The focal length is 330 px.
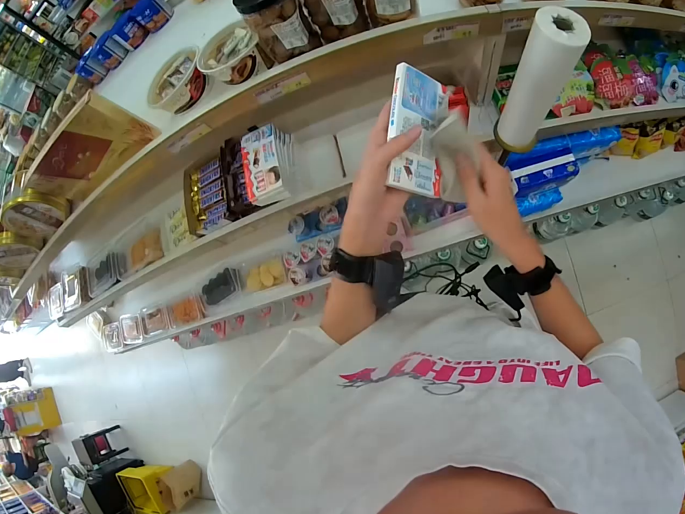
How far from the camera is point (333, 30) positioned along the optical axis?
48.6cm

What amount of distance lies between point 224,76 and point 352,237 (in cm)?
41.9

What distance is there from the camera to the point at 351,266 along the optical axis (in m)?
0.406

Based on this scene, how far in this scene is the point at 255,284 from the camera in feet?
4.069

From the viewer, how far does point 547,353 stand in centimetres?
30.8

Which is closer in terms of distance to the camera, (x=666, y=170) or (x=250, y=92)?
(x=250, y=92)

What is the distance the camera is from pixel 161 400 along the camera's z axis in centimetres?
221.5

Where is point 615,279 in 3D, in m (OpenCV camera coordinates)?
(1.361, 0.108, 1.265)

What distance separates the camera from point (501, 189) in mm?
367

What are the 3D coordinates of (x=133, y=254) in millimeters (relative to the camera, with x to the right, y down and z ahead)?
(-717, -14, 966)

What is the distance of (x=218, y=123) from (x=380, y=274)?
0.450m

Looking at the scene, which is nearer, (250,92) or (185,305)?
(250,92)

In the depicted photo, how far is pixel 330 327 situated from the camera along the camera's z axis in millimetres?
438

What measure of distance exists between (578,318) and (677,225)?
63.40 inches

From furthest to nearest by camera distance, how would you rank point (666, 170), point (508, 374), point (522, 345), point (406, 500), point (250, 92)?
1. point (666, 170)
2. point (250, 92)
3. point (522, 345)
4. point (508, 374)
5. point (406, 500)

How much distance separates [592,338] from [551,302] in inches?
3.33

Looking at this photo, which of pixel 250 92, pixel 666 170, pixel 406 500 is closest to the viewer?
pixel 406 500

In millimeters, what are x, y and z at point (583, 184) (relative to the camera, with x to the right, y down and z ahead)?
(881, -288, 982)

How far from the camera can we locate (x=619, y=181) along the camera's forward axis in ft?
3.130

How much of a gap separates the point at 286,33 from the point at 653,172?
56.76 inches

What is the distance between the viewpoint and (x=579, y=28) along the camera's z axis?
0.247 metres

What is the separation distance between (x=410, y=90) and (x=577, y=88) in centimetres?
59.3

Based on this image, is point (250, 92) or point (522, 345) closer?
point (522, 345)
